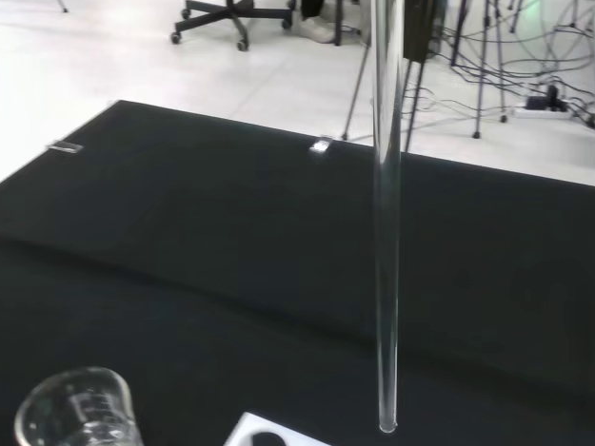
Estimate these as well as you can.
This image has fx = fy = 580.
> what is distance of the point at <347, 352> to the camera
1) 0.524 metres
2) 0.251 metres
1
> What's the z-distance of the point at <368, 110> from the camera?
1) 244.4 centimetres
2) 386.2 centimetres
1
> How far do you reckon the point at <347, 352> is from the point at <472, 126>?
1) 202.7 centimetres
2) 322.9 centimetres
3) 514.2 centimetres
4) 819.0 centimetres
1
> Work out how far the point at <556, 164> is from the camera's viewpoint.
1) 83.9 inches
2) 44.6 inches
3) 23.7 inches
1
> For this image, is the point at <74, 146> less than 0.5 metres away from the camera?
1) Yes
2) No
2
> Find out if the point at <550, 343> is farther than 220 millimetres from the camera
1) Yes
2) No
1
